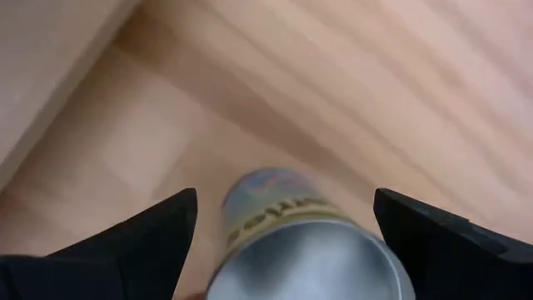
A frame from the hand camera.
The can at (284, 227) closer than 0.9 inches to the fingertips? Yes.
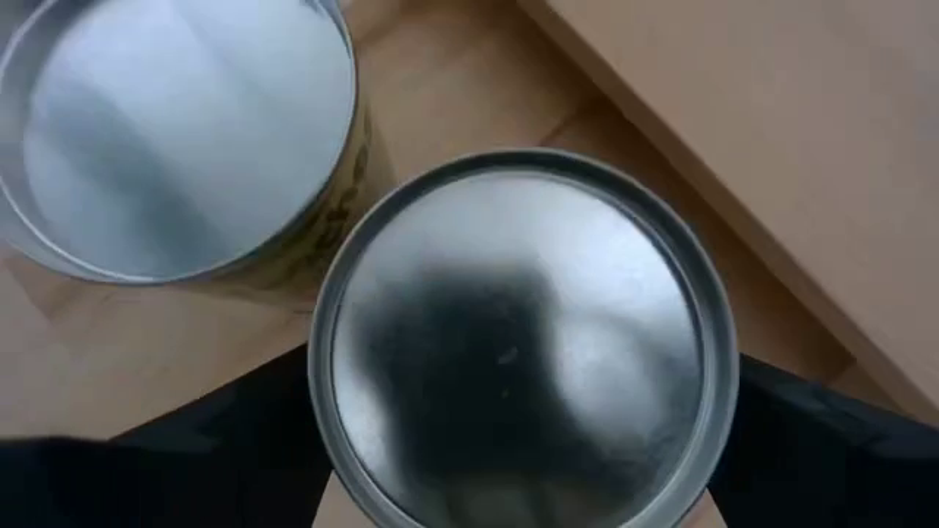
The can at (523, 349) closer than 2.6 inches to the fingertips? Yes.
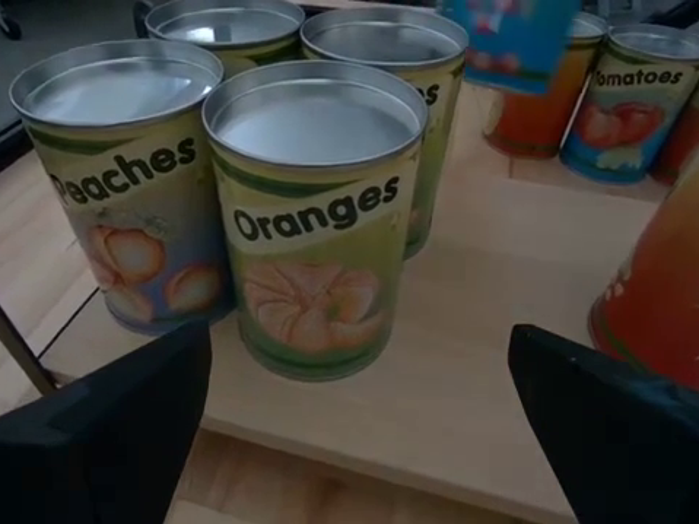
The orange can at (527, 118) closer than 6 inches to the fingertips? No.
